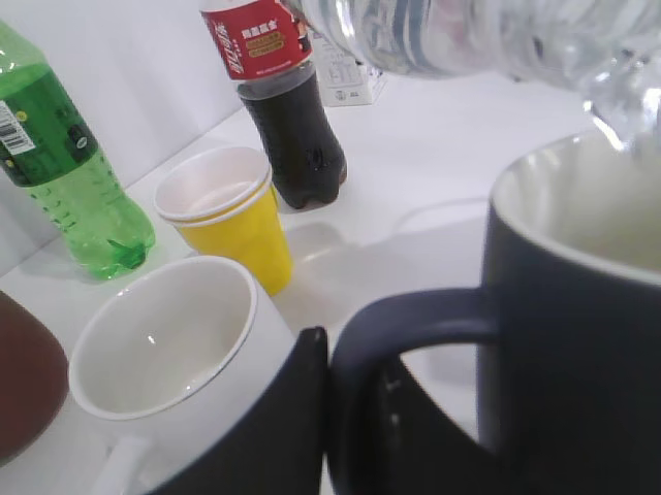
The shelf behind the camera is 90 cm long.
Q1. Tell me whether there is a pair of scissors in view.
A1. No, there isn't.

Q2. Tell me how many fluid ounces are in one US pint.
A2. 16 fluid ounces

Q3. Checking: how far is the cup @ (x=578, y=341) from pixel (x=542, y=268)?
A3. ~12 millimetres

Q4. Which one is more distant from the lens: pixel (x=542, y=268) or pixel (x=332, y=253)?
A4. pixel (x=332, y=253)

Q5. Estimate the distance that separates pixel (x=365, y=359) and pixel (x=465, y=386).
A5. ~176 millimetres

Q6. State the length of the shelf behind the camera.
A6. The shelf is 90 cm long.

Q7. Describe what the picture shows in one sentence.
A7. Several mugs and cups stand on a white surface with plastic drink bottles, seen close up from a tilted angle.

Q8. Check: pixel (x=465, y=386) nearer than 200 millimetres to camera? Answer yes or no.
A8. no

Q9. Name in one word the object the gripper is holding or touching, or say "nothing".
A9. Mug

